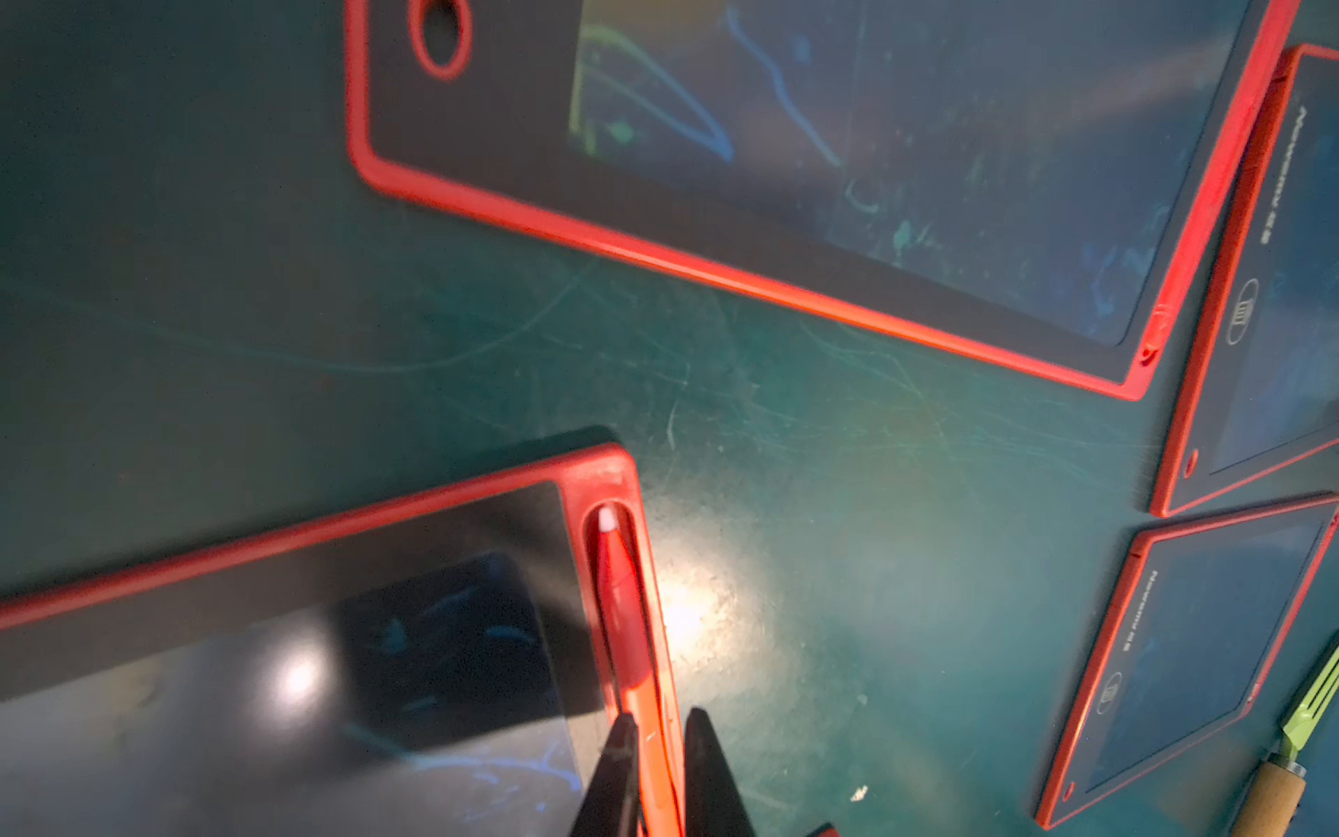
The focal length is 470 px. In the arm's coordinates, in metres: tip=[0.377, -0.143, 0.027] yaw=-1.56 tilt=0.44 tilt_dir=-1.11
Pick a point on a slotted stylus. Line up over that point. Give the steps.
Slotted stylus: at (620, 602)
Spot straight below the gripper: (645, 687)
Offset right in the image ≈ -0.006 m
Offset up in the image ≈ 0.021 m
Image right, in the arm's axes = (cos(yaw), sin(yaw)) = (cos(-1.56), sin(-1.56)) = (0.011, -1.000)
Image up, in the arm's axes = (-sin(yaw), cos(yaw)) = (1.000, 0.011)
Move = offset right × image right + offset up × image up = -0.006 × (0.011, -1.000) + 0.021 × (1.000, 0.011) = (0.021, 0.006) m
New position = tip + move = (0.377, -0.143) + (0.021, 0.006) = (0.398, -0.137) m
Length of the move = √(0.021² + 0.006²) = 0.022 m
Lined up before the move (within 0.02 m)? 0.022 ≥ 0.02, so no
